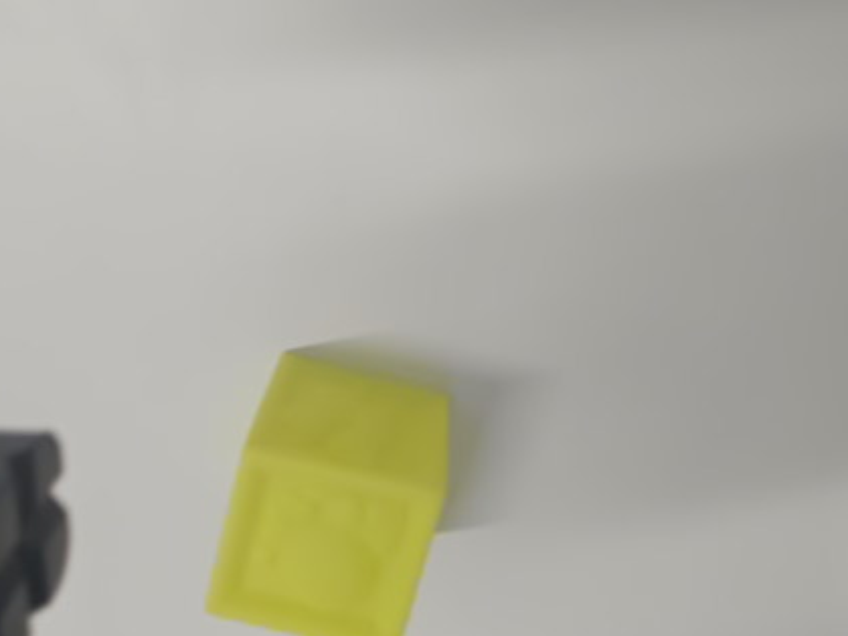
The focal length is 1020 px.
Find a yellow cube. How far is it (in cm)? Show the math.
Position in the image: (341, 485)
Opposite edges: (301, 635), (371, 375)
Apparent size = sqrt((371 - 301)**2 + (635 - 375)**2) = 269 px
Physical size ~ 7.5 cm
Distance = focal length * physical size / apparent size = 1020 * 7.5 / 269 = 28.4 cm
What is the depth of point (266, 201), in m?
0.303
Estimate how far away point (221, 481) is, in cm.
33.2
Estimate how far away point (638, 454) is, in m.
0.328
